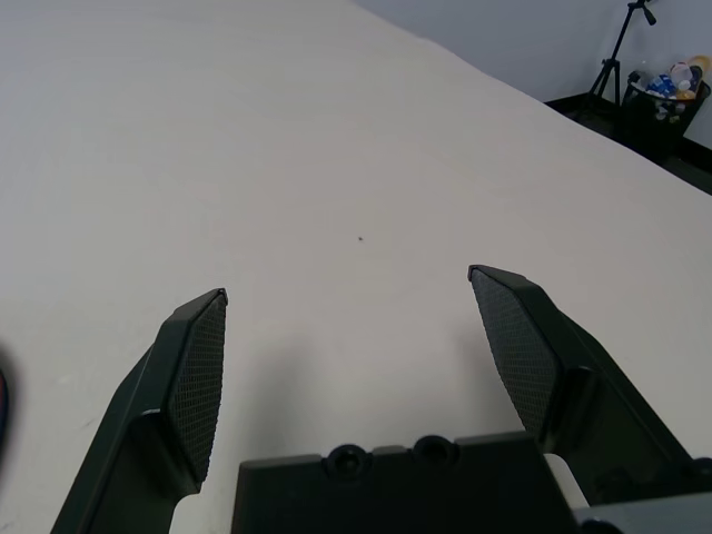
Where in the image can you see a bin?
(665,96)

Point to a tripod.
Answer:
(617, 50)

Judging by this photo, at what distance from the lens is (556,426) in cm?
9.2
